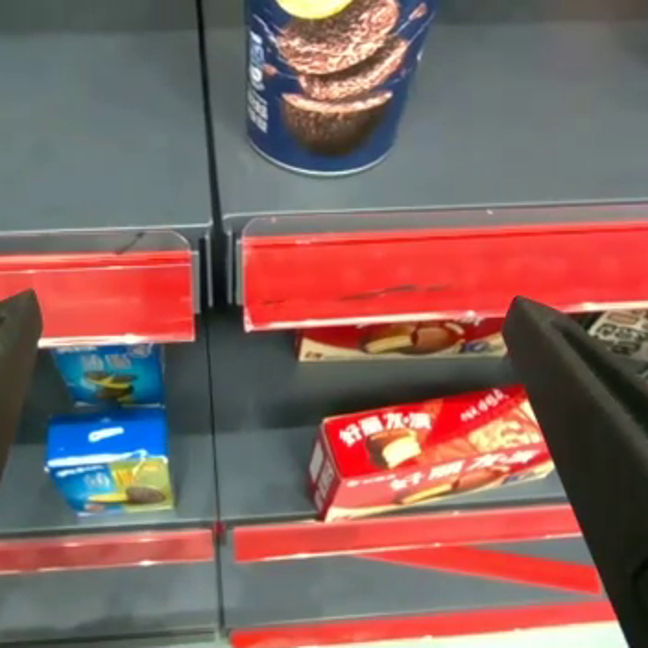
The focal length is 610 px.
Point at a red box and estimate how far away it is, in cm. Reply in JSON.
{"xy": [407, 455], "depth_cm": 47.8}
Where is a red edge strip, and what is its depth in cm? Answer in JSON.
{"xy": [148, 547], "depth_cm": 53.3}
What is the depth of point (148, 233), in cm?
23.7
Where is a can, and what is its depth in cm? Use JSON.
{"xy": [333, 52], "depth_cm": 20.2}
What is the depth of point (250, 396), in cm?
60.6
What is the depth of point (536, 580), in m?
0.82
